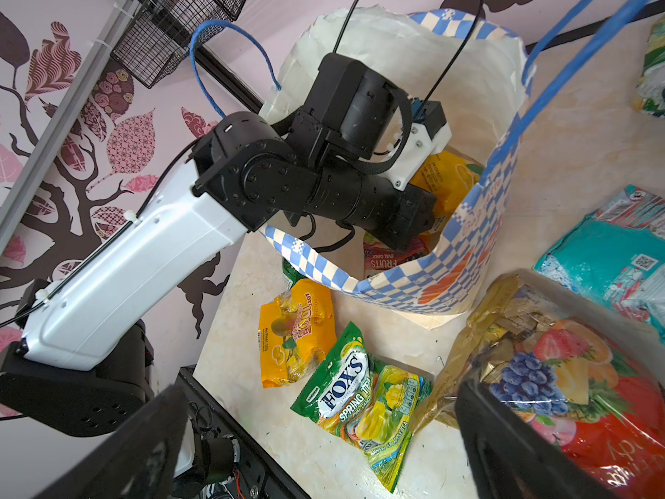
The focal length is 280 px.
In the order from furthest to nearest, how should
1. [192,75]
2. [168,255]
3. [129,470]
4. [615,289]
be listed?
[192,75], [615,289], [168,255], [129,470]

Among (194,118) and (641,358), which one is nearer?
(641,358)

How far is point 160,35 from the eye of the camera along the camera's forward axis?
1.966 feet

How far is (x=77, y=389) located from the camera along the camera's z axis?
23.0cm

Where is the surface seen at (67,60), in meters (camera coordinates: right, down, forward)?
(-0.514, -0.342, 0.508)

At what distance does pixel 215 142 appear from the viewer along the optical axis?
0.224 meters

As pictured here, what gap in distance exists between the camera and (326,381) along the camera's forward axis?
0.416 metres

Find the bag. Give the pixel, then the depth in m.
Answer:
[463, 242], 0.215 m

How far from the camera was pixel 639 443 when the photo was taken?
0.700 ft

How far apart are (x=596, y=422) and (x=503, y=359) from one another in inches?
2.74

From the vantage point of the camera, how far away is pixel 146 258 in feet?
0.708

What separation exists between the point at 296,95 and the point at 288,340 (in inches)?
14.16

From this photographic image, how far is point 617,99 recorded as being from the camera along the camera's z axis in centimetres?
36.5

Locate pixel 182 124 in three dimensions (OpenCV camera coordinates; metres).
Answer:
(-0.382, -0.296, 0.686)

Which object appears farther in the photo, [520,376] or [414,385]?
[414,385]

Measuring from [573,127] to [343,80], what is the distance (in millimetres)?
358

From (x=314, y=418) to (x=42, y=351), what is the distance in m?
0.322

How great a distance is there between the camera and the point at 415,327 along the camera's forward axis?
0.423m
